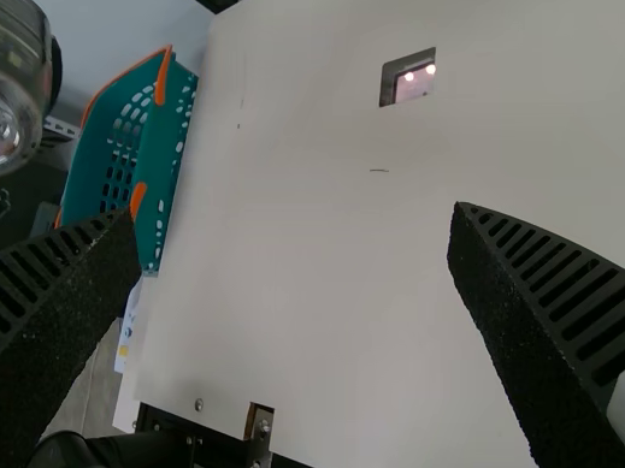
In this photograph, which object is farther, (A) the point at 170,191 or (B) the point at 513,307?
(A) the point at 170,191

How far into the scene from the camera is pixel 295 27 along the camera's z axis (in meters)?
0.61

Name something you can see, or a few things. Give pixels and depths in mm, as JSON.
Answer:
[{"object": "basket", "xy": [159, 165], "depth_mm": 707}]

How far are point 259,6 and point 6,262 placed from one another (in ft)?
2.25

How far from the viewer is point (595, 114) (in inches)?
13.35

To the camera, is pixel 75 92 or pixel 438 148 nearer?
pixel 438 148

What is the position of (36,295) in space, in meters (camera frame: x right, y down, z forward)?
(-0.048, 0.011, 0.083)

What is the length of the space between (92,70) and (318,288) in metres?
0.96

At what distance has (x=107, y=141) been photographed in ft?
2.96

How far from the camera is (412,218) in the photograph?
1.398 ft

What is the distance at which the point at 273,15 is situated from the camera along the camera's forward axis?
652 mm

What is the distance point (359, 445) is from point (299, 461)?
72 millimetres

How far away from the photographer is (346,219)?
1.569 feet

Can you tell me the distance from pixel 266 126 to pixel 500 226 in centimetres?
52.9

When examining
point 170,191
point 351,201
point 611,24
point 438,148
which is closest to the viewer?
point 611,24

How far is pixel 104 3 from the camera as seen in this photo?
87.2 centimetres

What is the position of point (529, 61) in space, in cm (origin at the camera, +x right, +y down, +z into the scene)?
(18.0, -14.3, 38.3)

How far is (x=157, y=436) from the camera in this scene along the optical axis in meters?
0.56
